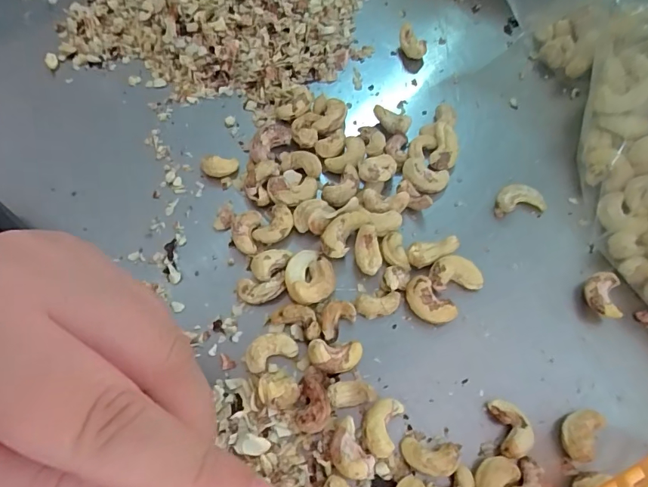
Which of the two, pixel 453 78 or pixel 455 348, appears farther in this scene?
pixel 453 78

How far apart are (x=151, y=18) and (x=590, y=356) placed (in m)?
0.324

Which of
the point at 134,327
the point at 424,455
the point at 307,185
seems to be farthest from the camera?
the point at 307,185

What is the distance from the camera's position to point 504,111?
0.937 ft

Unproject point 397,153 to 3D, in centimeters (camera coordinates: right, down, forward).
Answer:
(4.3, -5.3, 26.0)

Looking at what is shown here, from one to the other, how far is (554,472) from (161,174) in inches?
9.76

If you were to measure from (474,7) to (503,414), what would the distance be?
282 millimetres

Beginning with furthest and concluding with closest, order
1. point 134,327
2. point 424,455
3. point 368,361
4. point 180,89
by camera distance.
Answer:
1. point 180,89
2. point 368,361
3. point 424,455
4. point 134,327

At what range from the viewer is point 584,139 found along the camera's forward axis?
260 millimetres

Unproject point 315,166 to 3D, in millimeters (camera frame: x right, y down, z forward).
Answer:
(-5, -43, 251)

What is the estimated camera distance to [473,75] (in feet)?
0.970

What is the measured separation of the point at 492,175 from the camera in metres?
0.265

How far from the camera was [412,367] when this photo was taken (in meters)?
0.214

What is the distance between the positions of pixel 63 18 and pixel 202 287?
224 millimetres

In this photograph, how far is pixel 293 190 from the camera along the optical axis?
0.246 metres

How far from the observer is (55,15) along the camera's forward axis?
0.308 m

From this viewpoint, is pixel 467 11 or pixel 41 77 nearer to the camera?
pixel 41 77

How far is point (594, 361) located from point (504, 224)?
8.2 cm

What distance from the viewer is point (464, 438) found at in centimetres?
20.1

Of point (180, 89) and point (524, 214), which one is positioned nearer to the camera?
point (524, 214)

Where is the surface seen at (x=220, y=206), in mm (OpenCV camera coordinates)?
(-58, -21, 250)

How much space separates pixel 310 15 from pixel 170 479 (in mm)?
298

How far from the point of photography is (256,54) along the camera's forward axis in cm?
28.5
